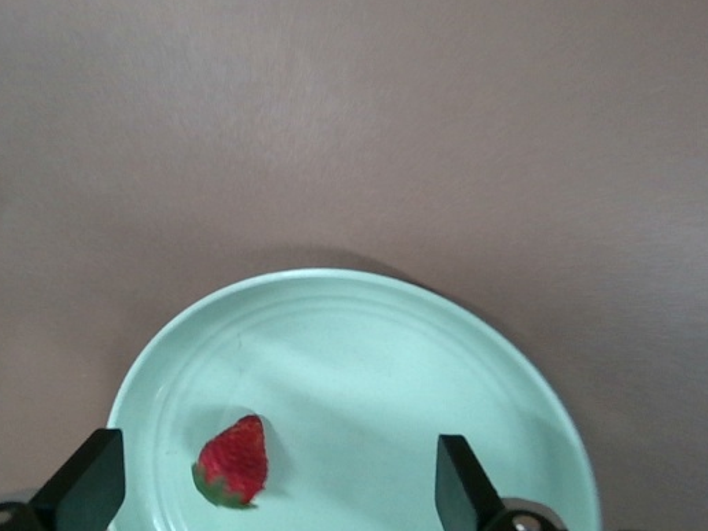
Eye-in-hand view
To grasp the strawberry, the gripper must open about 1.2 inches.
The segment joining the plate at (x=420, y=367) and the strawberry at (x=235, y=458) has a length of 3.4 inches.
Looking through the camera, the plate is about 8.6 inches away.
